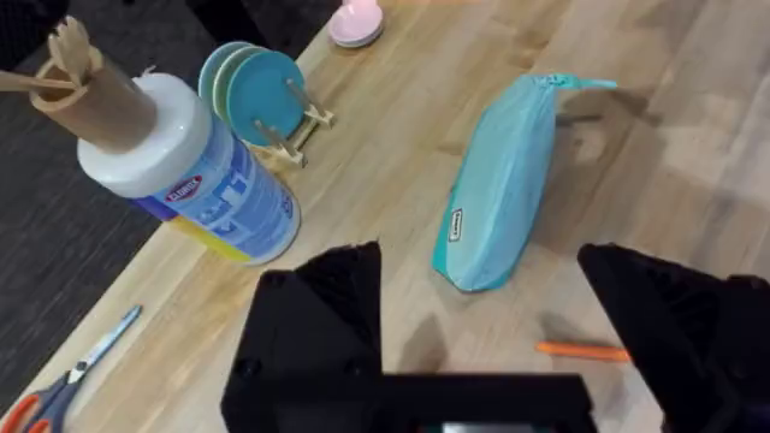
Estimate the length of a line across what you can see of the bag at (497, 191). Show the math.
Physical span ≈ 22.6 cm
Opposite edges: (449, 279), (563, 73)
Apparent span = sqrt((563 - 449)^2 + (279 - 73)^2) = 235 px
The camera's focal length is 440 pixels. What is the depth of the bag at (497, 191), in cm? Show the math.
Distance from the camera = focal length * physical span / apparent span = 440 * 22.6 / 235 = 42.3 cm
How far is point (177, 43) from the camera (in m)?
2.047
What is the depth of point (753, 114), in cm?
45.2
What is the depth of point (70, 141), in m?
2.035
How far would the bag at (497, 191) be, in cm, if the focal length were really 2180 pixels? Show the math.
Distance from the camera = focal length * physical span / apparent span = 2180 * 22.6 / 235 = 209.7 cm
